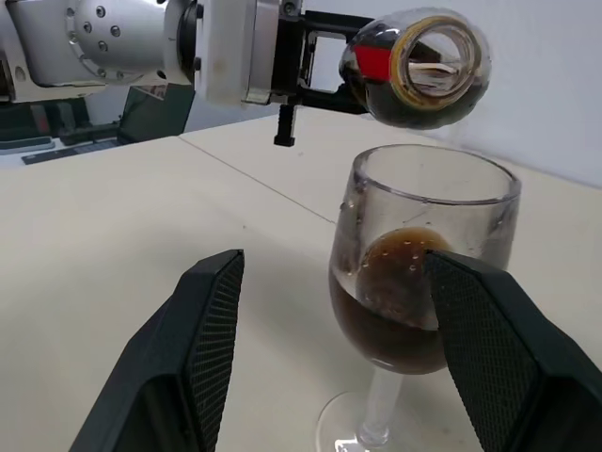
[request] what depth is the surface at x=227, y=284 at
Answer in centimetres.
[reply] 8.2cm
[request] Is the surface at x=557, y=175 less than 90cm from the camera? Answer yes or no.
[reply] yes
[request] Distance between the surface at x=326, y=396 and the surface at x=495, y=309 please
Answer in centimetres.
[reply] 19.0cm
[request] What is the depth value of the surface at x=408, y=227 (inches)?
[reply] 5.3in
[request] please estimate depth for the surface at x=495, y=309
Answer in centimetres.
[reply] 6.9cm
